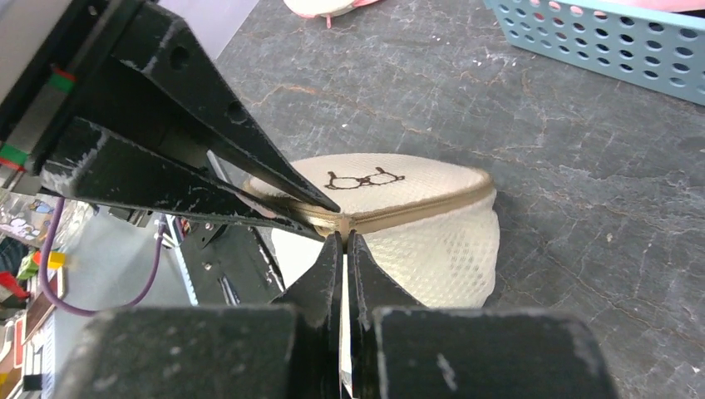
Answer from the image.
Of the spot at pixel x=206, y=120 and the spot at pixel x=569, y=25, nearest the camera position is the spot at pixel x=206, y=120.
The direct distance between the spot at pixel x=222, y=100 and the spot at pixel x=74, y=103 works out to 45 mm.
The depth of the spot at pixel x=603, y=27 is 217 mm.
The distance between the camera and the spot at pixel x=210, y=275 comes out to 445 mm.
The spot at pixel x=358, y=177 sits 224 mm from the camera.
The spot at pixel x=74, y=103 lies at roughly 102 mm from the camera.
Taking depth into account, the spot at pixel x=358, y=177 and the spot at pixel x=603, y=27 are 175 mm apart.
